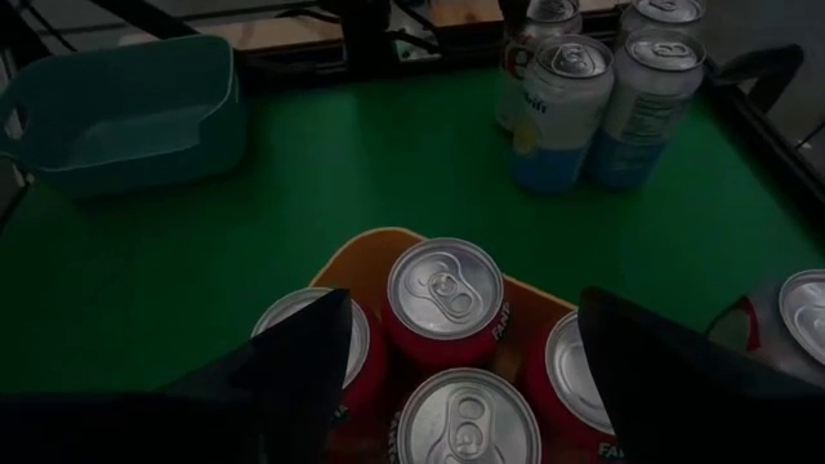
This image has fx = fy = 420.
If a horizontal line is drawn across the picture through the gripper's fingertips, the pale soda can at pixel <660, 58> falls above it.
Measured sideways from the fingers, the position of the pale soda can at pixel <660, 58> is 166 millimetres right.
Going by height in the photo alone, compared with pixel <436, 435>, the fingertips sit higher.
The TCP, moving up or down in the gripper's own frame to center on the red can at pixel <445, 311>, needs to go 43 millimetres down.
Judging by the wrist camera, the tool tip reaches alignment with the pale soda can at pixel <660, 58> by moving up.
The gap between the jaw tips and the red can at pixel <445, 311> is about 81 millimetres.
